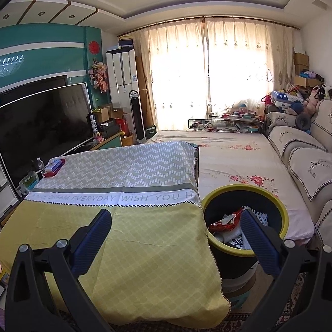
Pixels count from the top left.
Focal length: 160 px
<question>How far is the red crumpled wrapper near column 224, row 222 from where the picture was taken?</question>
<answer>0.39 meters</answer>
<question>Between point column 69, row 123 and point column 149, row 45, which is further from where the shot was taken?</question>
<answer>point column 149, row 45</answer>
<question>Calculate the distance from the red crumpled wrapper near column 224, row 222 to point column 65, row 128.</question>
<answer>2.04 meters</answer>
<question>what depth is point column 110, row 280 at</question>
<answer>0.18 meters</answer>
<question>How far back from the lens is point column 65, row 128?</question>
<answer>1.67 meters</answer>
<question>Which lies at a shorter distance from the camera: point column 150, row 201 or point column 270, row 86?</question>
<answer>point column 150, row 201</answer>
